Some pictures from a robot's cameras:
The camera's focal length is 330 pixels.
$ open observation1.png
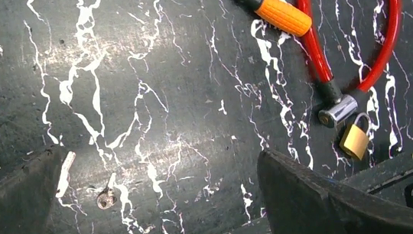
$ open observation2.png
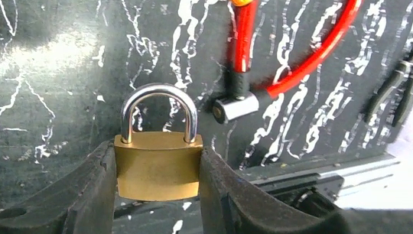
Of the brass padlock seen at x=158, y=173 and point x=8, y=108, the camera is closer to the brass padlock seen at x=158, y=173.
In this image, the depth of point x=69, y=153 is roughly 26.3 cm.
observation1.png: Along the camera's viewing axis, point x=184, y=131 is 33.6 cm out.
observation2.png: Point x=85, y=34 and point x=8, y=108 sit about 7.6 cm from each other.
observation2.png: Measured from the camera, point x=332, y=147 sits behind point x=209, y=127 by 17.9 cm.
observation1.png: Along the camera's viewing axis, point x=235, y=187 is 36.5 cm out.
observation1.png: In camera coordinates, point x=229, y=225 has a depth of 36.3 cm.
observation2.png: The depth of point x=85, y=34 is 23.0 cm.
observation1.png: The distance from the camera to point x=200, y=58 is 34.3 cm.
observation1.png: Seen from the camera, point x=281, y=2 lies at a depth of 36.3 cm.
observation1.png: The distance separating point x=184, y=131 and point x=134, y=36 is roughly 10.5 cm.
